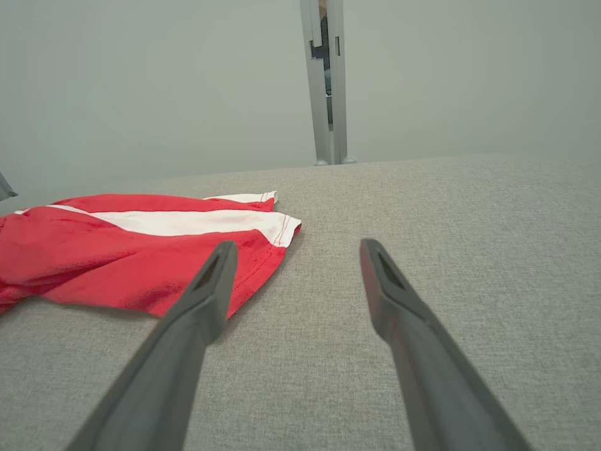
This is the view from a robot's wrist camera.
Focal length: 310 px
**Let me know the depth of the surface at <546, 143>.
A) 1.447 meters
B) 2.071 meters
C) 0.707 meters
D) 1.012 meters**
C) 0.707 meters

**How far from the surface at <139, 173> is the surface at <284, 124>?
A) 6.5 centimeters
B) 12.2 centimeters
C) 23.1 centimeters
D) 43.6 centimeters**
D) 43.6 centimeters

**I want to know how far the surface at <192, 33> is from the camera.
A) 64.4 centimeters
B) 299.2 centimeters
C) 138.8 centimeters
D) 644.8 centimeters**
A) 64.4 centimeters

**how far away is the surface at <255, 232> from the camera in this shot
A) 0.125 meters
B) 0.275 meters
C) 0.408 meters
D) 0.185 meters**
B) 0.275 meters

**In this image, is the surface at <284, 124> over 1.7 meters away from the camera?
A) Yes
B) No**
B) No

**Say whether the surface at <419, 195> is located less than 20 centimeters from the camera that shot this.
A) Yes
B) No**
B) No

